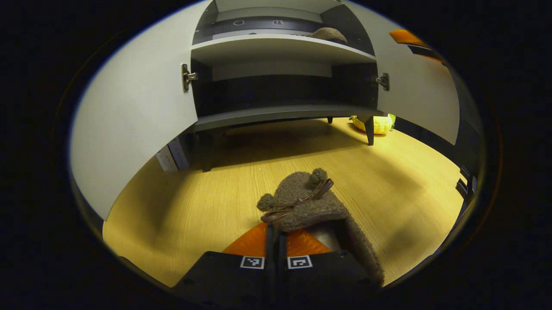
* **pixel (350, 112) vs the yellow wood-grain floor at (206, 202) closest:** yellow wood-grain floor at (206, 202)
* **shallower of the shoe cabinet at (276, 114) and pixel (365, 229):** pixel (365, 229)
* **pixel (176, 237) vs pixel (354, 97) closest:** pixel (176, 237)
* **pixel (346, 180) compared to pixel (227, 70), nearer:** pixel (346, 180)
